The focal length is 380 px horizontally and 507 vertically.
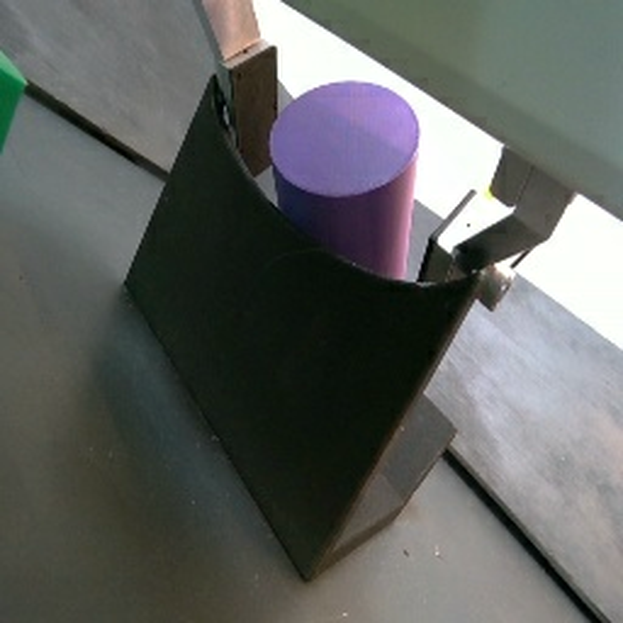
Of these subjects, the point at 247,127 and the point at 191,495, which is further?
the point at 247,127

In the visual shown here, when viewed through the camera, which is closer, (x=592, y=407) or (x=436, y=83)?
(x=436, y=83)

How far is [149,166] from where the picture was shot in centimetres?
36.8

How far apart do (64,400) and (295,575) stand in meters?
0.068

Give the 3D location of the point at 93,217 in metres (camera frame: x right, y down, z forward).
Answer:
(-0.107, -0.037, 0.193)

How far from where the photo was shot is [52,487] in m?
0.075

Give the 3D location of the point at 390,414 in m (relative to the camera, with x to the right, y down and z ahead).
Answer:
(0.022, 0.019, 0.097)

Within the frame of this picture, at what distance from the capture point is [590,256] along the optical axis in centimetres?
46.3

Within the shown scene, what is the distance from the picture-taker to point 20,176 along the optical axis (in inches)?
6.78

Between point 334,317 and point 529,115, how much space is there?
2.28 inches

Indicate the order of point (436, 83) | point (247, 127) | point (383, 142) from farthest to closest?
1. point (247, 127)
2. point (383, 142)
3. point (436, 83)

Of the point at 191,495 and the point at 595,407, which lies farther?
the point at 595,407

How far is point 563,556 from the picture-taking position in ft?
0.836

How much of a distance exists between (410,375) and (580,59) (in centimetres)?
5.7

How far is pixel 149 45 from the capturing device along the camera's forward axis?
37.3cm

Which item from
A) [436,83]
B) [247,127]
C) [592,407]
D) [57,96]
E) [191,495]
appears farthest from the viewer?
[592,407]

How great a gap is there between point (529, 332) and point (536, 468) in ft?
0.371

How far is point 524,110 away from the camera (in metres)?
0.068

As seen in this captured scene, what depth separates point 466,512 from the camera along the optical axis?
9.37 inches

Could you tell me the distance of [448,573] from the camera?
0.160 meters

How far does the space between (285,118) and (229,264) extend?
0.043 metres

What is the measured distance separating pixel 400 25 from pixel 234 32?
0.080 meters

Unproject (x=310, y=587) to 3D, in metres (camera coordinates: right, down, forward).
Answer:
(0.002, 0.055, 0.102)
